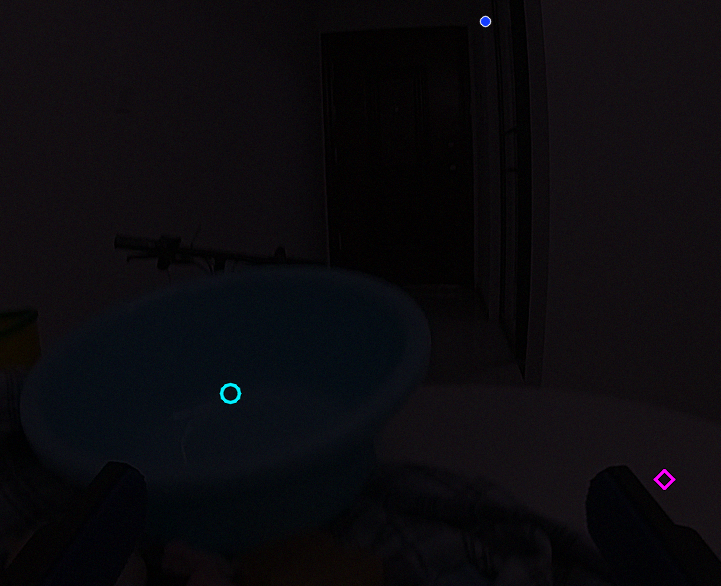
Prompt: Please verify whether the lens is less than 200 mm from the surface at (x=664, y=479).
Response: No.

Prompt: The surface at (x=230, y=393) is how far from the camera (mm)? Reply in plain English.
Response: From the lens, the surface at (x=230, y=393) is about 499 mm away.

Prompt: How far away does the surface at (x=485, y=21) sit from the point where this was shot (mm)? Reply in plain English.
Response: The range from the camera to the surface at (x=485, y=21) is 3124 mm.

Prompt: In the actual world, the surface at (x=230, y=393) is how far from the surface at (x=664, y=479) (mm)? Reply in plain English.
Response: A string stretched from the surface at (x=230, y=393) to the surface at (x=664, y=479) would measure 416 mm.

